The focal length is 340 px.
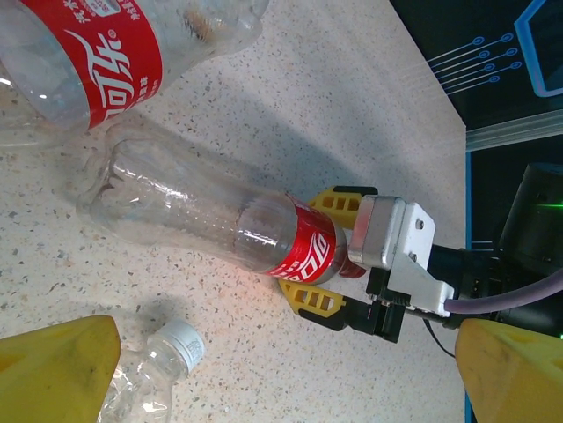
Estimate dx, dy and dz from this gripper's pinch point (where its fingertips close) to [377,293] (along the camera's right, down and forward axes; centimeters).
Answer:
(5.6, 1.4, 10.9)

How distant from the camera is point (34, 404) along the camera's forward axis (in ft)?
0.211

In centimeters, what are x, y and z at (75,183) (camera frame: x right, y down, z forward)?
(-11.5, -1.5, 18.9)

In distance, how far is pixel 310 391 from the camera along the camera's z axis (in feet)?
1.031

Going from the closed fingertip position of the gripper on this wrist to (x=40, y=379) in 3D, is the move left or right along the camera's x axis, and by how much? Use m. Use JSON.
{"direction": "left", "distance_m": 0.048}

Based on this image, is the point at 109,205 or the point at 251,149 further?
the point at 251,149

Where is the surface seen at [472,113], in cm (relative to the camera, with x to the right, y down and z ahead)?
(42.8, -21.8, 75.9)

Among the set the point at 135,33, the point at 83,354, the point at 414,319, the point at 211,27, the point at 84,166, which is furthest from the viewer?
the point at 414,319

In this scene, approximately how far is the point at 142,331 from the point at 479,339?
188mm

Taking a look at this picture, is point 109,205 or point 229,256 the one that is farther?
point 229,256

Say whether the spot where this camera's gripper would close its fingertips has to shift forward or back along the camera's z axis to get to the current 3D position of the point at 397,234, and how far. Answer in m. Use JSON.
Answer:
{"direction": "forward", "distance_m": 0.103}

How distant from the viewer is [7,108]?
17.0cm

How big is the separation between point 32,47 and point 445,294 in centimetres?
22.7

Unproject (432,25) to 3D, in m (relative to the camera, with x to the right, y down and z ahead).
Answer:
(0.256, -0.314, 0.574)

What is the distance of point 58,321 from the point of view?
177 mm

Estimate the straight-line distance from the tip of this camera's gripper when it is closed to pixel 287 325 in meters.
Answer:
0.218

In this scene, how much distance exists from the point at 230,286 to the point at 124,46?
172 millimetres

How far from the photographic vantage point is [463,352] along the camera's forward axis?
0.090 metres

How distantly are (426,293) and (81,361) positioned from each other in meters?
0.172

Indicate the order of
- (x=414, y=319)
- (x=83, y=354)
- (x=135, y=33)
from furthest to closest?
(x=414, y=319) > (x=135, y=33) > (x=83, y=354)

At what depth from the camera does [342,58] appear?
415 millimetres

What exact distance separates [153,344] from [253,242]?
0.085m

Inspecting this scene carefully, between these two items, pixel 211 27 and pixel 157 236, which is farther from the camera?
pixel 211 27

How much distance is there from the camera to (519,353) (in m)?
0.070

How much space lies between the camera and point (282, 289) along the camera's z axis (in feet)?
0.917

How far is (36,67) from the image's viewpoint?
134 millimetres

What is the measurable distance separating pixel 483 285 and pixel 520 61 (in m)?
0.583
